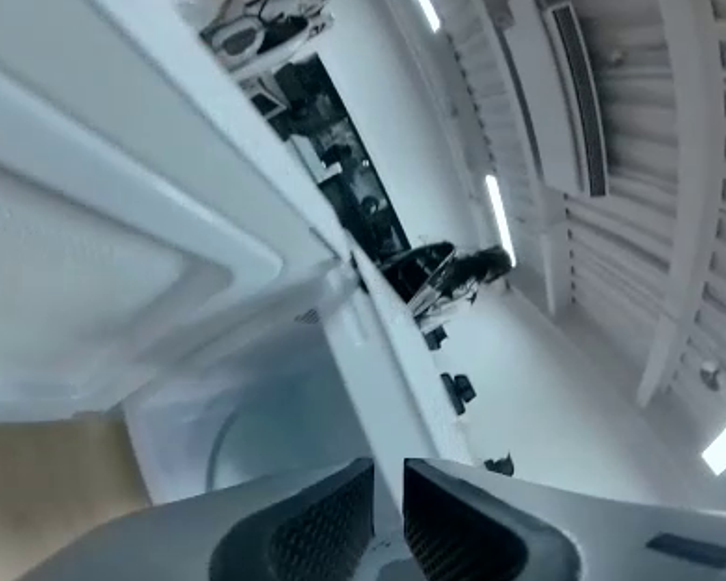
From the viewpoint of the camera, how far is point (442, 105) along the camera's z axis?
318.0 cm

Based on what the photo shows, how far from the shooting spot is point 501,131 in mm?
2929

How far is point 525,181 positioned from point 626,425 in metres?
2.854

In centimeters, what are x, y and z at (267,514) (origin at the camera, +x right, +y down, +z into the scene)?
(-2.7, 5.8, 5.9)

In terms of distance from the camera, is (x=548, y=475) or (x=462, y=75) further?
(x=462, y=75)

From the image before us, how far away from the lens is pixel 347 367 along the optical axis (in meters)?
0.145

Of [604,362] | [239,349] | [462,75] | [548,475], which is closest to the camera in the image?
[239,349]

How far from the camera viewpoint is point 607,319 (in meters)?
2.473

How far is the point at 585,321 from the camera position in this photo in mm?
2872

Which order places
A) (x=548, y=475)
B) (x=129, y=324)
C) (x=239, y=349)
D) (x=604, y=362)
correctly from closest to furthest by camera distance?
(x=129, y=324), (x=239, y=349), (x=548, y=475), (x=604, y=362)

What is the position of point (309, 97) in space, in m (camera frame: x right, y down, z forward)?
(-0.724, -2.525, 3.367)

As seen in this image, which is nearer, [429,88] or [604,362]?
[604,362]

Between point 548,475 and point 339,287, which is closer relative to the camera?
point 339,287

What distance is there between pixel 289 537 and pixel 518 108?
3068 millimetres

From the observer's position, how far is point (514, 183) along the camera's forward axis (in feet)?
10.482

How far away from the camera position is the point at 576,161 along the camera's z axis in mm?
1746

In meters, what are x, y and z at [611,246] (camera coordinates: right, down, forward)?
(2.320, -0.483, 2.083)

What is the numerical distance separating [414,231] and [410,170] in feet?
2.961

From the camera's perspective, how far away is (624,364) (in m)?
2.212

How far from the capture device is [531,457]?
2.127 metres

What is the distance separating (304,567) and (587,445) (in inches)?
121.99

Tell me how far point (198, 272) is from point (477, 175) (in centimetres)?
414.7

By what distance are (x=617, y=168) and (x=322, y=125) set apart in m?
3.356
